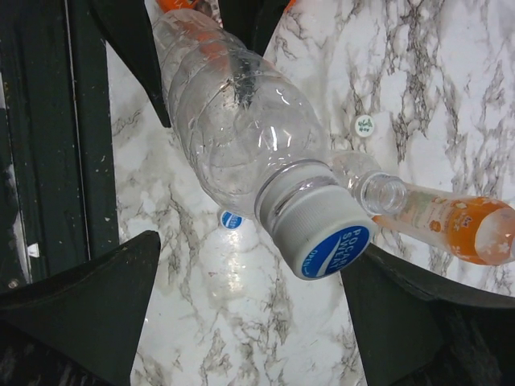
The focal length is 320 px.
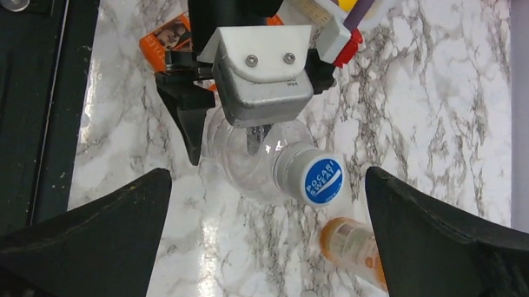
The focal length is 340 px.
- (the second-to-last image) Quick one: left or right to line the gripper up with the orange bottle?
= right
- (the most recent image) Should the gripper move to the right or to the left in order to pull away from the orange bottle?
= left
